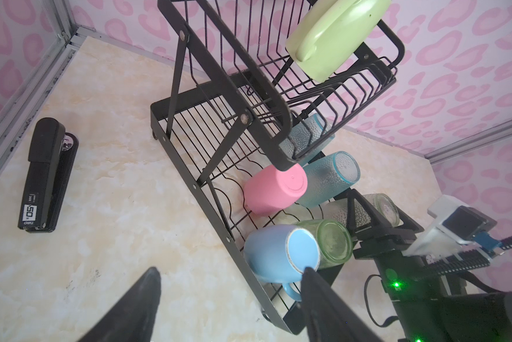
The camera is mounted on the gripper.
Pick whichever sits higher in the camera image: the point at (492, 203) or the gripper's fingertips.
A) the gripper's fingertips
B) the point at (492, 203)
B
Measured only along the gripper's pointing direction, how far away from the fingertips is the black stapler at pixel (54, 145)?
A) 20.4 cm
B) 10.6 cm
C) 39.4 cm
A
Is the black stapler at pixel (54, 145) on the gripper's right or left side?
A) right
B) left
B
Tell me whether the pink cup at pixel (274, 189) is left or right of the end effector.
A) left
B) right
B
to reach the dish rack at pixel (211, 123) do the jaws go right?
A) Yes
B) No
B
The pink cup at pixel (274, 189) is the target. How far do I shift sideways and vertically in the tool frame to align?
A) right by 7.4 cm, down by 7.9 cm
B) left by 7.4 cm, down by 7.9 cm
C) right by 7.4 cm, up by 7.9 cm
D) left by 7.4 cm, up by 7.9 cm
A
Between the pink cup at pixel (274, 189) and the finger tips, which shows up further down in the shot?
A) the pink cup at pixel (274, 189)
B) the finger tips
B
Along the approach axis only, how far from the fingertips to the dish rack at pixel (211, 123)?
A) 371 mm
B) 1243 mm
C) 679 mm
A
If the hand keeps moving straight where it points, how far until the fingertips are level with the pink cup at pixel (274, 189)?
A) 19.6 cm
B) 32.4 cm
A
